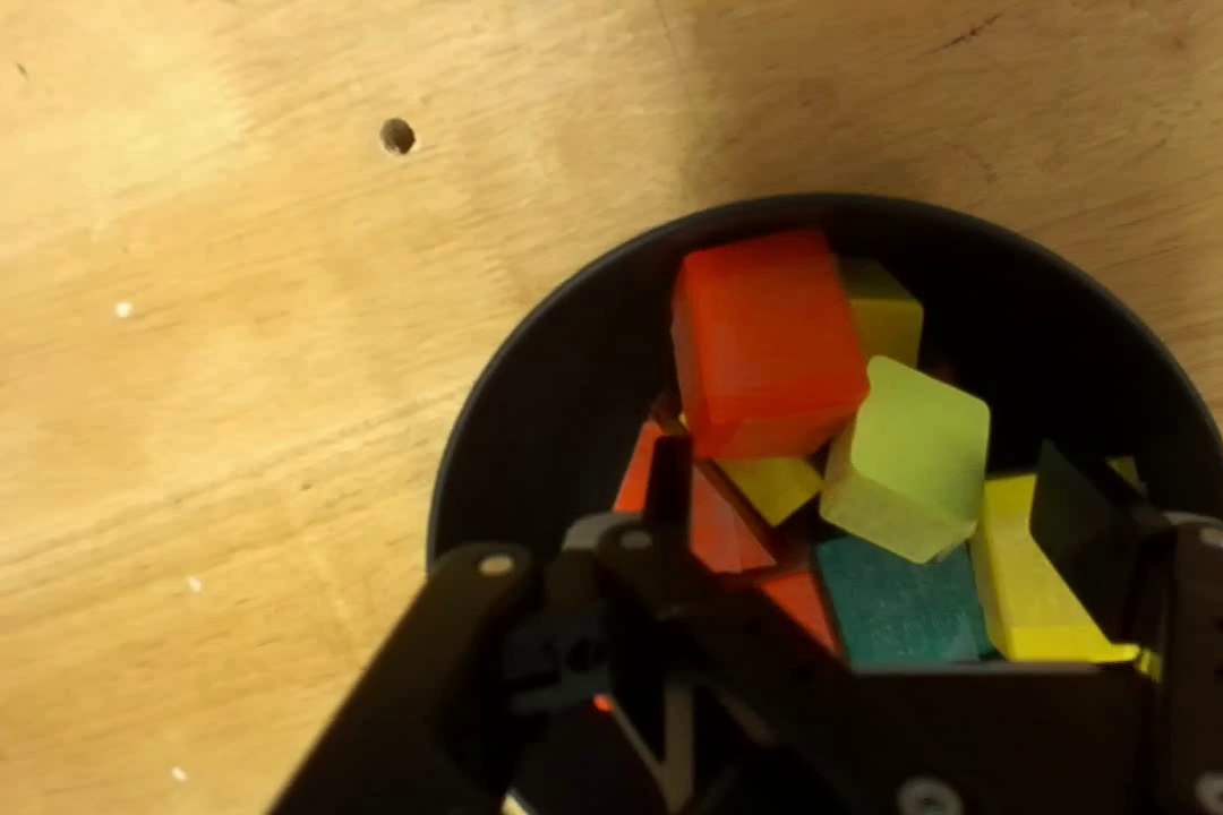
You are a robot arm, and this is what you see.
In standard image coordinates, is the x value of the dark green block @ (906, 601) greater than half the image width? Yes
Would turning the camera left reduce the error in centring the light yellow block @ (917, 453)? No
